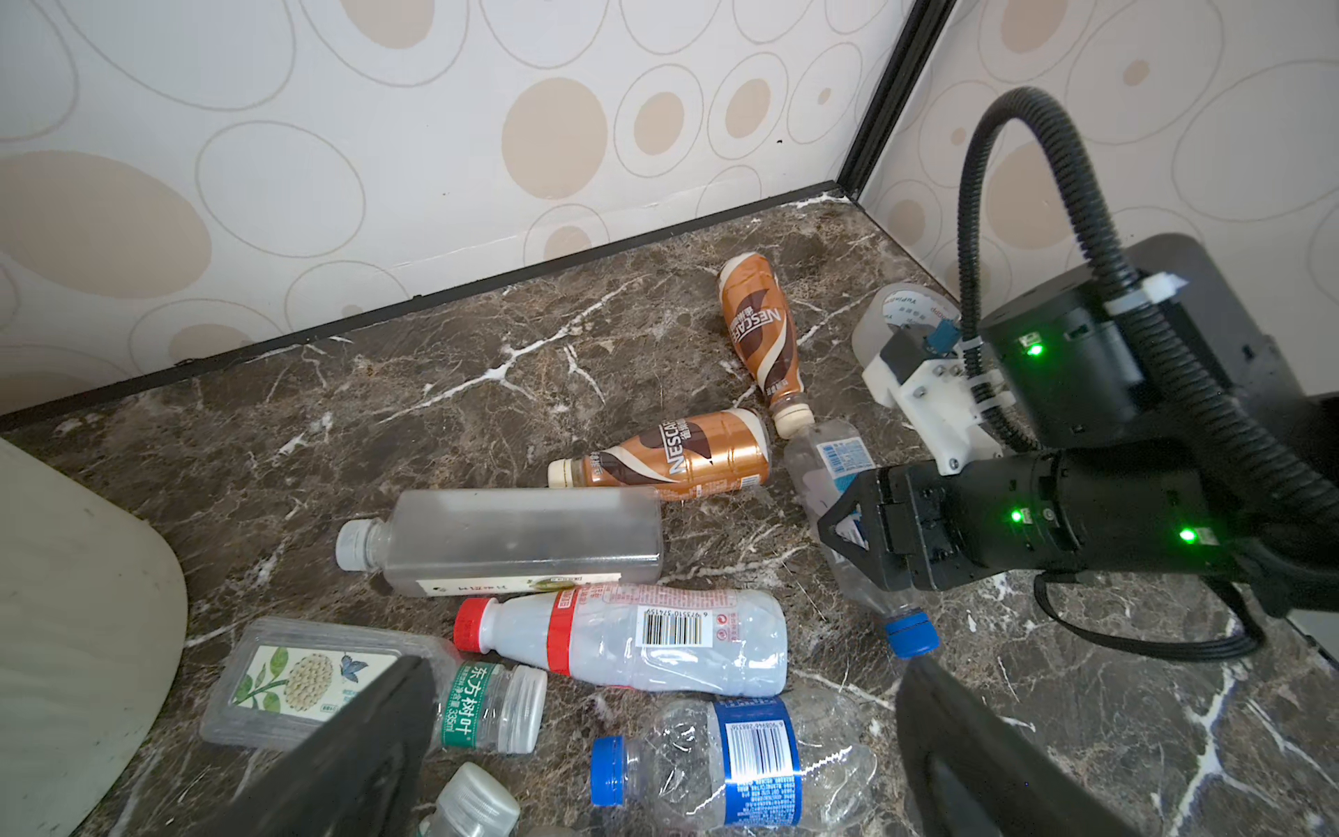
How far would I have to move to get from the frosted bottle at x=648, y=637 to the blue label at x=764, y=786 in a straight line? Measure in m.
0.09 m.
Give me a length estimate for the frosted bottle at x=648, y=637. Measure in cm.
20 cm.
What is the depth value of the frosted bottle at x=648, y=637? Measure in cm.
28 cm.
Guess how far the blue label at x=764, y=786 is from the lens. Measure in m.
0.25 m.
